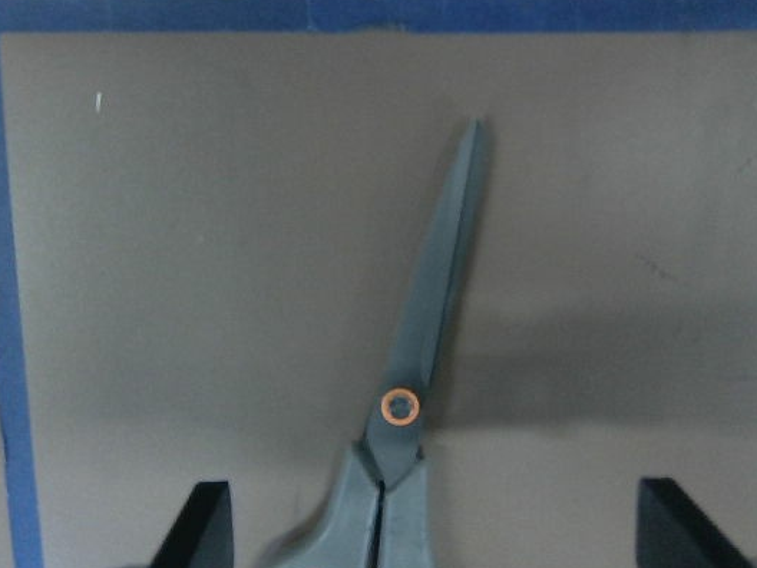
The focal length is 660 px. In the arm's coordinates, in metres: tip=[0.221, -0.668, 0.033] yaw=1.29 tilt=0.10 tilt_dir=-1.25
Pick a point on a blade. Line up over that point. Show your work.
Blade: pixel (392, 445)
Going straight down, the gripper lands at: (429, 432)
Gap right in the picture ≈ -0.011 m
Gap up in the picture ≈ -0.002 m
Picture right, in the arm's axes = (cos(yaw), sin(yaw)) = (cos(1.29), sin(1.29)) = (0.277, 0.961)
Picture up, in the arm's axes = (-sin(yaw), cos(yaw)) = (-0.961, 0.277)
Move = gap right × picture right + gap up × picture up = -0.011 × (0.277, 0.961) + (-0.002) × (-0.961, 0.277) = (-0.001, -0.011) m
New position = tip + move = (0.221, -0.668) + (-0.001, -0.011) = (0.220, -0.679) m
Length of the move = √((-0.001)² + (-0.011)²) = 0.011 m
Lined up before the move (within 0.02 m)? 0.011 < 0.02, so yes
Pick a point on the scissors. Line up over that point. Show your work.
Scissors: pixel (366, 550)
Going straight down, the gripper lands at: (429, 432)
Gap right in the picture ≈ -0.019 m
Gap up in the picture ≈ -0.032 m
Picture right, in the arm's axes = (cos(yaw), sin(yaw)) = (cos(1.29), sin(1.29)) = (0.277, 0.961)
Picture up, in the arm's axes = (-sin(yaw), cos(yaw)) = (-0.961, 0.277)
Move = gap right × picture right + gap up × picture up = -0.019 × (0.277, 0.961) + (-0.032) × (-0.961, 0.277) = (0.025, -0.027) m
New position = tip + move = (0.221, -0.668) + (0.025, -0.027) = (0.246, -0.695) m
Length of the move = √(0.025² + (-0.027)²) = 0.037 m
Lined up before the move (within 0.02 m)? 0.037 ≥ 0.02, so no
